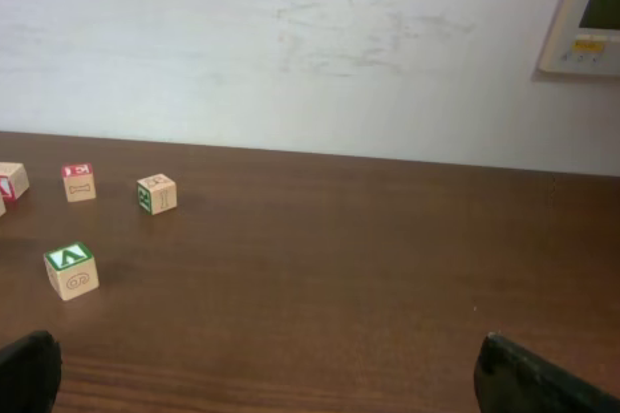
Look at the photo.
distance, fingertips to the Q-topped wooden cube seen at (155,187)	0.376 m.
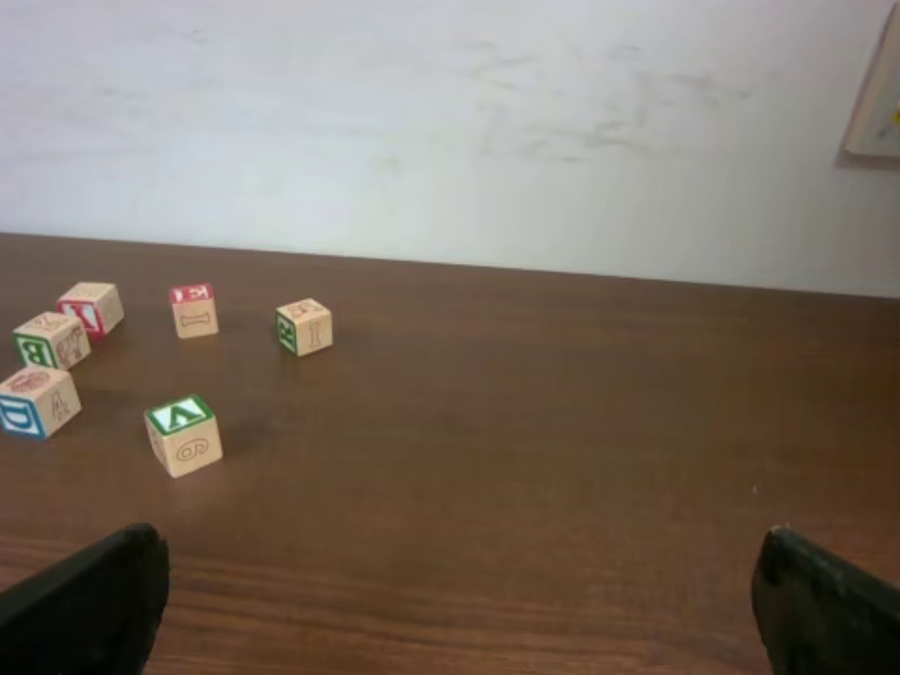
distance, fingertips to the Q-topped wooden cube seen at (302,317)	0.375 m.
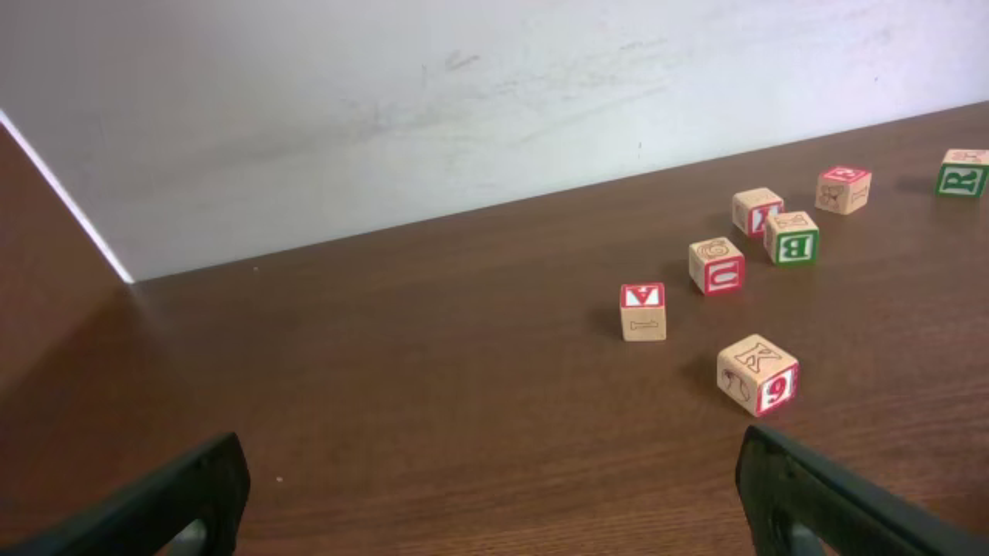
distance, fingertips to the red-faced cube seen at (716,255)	0.334 m.
